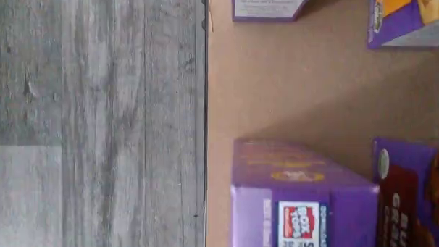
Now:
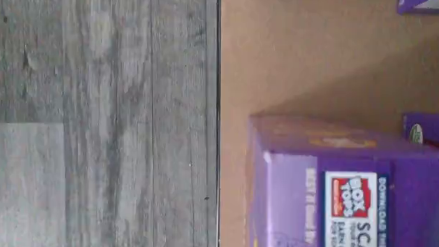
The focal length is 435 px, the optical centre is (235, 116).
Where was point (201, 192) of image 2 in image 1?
[190, 209]
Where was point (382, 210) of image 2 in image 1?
[323, 232]
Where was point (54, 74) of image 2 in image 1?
[53, 100]
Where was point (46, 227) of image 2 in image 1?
[44, 243]
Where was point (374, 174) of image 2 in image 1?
[317, 203]
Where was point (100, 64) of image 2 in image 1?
[96, 91]
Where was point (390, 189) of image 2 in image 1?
[329, 215]
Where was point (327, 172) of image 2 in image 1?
[280, 202]
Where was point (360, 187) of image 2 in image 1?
[306, 214]
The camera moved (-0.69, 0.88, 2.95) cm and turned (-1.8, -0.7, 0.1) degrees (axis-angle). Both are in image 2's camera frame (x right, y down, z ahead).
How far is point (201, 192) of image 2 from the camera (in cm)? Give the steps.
In image 1: (190, 209)
Lens distortion: small
With the camera's turn undone = (190, 209) rotated by (1.8, 0.7, -0.1) degrees = (196, 195)
Disparity in x = 196 - 201 = -5 px, too small to triangulate
Depth by eye ≈ 38.4 cm
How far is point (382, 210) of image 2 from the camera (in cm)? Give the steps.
In image 1: (323, 232)
Lens distortion: small
With the camera's turn undone = (323, 232) rotated by (1.8, 0.7, -0.1) degrees = (328, 218)
Disparity in x = 328 - 382 = -54 px
Pixels from centre = 328 - 235 = 93 px
Depth = (focal length · move right - pixels from centre · move ahead) / disparity = (435 · (-0.69) - 93 · 2.95) / (-54) = (-300.15 - 274.35) / (-54) = -574.5 / (-54) = 10.6 cm
